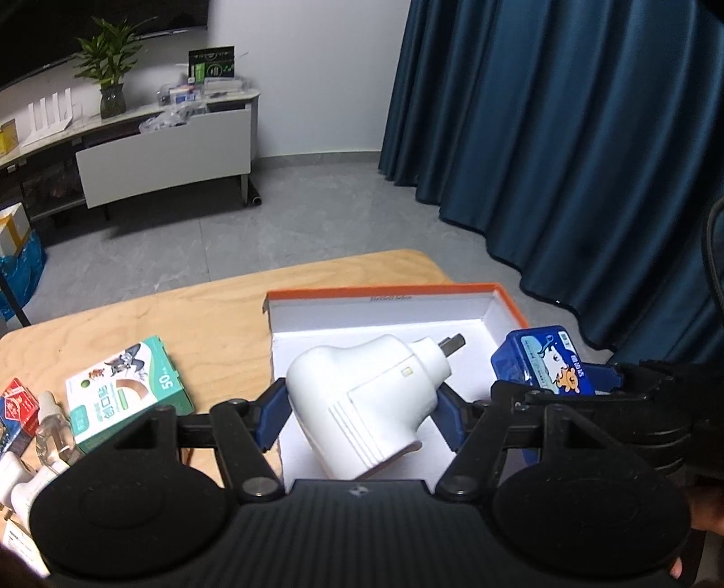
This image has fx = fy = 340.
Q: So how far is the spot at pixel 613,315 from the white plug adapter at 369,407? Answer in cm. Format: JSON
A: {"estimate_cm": 105.4}
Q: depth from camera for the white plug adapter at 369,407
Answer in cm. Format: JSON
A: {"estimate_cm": 11.6}
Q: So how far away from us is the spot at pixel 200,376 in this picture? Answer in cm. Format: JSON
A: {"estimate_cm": 26.3}
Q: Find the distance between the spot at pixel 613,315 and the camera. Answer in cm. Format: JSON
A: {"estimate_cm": 83.1}
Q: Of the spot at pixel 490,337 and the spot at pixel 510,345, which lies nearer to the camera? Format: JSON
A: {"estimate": "spot at pixel 510,345"}
